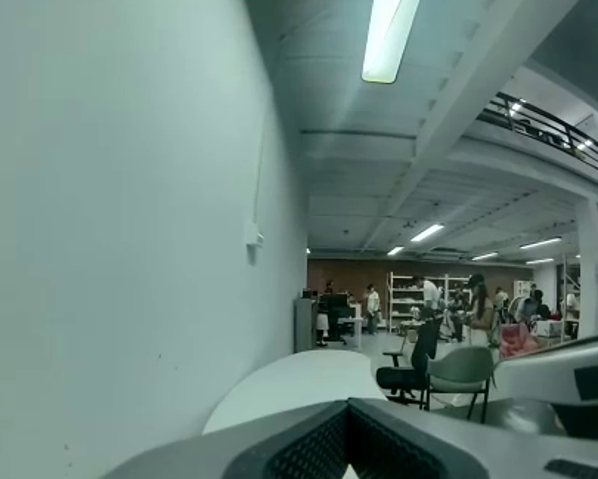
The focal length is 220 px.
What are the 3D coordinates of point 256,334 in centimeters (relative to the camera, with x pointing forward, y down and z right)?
(98.7, 43.5, -21.2)

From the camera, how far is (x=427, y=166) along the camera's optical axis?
6.678ft

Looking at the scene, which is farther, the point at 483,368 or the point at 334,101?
the point at 334,101

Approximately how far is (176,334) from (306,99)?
74.12 inches

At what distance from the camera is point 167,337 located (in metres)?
0.44

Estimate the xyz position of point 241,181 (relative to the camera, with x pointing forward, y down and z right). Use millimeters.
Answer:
(894, -229, -224)

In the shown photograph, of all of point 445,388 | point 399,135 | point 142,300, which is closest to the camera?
point 142,300

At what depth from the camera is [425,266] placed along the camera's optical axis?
4.58 metres

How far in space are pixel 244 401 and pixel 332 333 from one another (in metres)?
3.65

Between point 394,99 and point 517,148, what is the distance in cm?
152.0

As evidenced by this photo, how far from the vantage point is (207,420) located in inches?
19.70

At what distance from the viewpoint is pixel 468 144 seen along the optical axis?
1817 millimetres

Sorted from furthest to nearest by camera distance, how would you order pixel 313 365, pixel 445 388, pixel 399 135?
pixel 399 135, pixel 445 388, pixel 313 365

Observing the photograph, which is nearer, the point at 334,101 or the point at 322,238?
the point at 334,101

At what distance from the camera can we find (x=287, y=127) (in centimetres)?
162.8

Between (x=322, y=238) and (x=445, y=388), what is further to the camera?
(x=322, y=238)

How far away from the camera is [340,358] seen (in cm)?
105.1

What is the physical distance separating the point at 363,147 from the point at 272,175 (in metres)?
1.22

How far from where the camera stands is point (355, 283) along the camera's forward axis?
4.73 m

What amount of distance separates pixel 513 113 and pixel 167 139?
3.79m

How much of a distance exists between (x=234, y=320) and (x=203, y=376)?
261 mm

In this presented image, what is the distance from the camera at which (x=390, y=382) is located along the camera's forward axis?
183.3 centimetres

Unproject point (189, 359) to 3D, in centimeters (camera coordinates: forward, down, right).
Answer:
(50.3, 28.9, -29.1)
